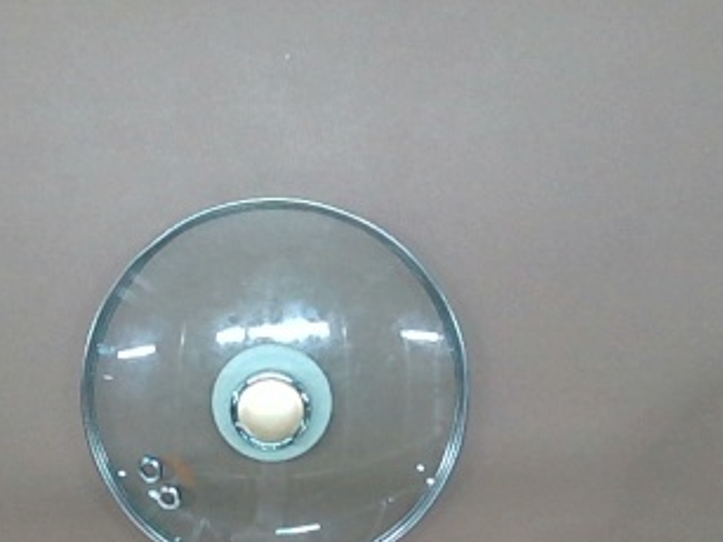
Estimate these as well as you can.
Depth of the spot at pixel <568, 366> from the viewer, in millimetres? 574
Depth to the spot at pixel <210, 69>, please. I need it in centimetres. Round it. 56
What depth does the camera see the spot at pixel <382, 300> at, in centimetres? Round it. 57
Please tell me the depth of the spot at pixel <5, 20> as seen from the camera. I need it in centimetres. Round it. 55
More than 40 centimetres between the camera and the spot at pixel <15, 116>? Yes.
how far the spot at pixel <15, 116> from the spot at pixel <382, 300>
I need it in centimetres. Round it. 25
